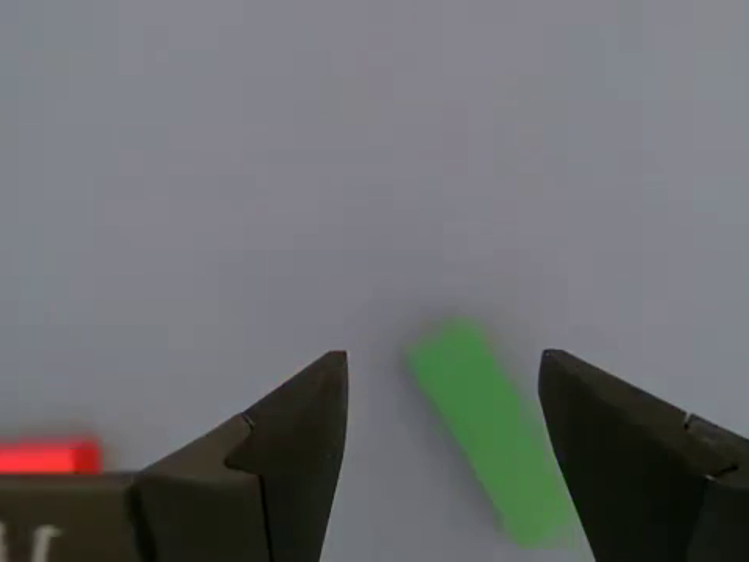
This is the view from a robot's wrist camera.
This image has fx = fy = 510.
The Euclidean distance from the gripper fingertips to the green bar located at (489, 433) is sixty-five millimetres.
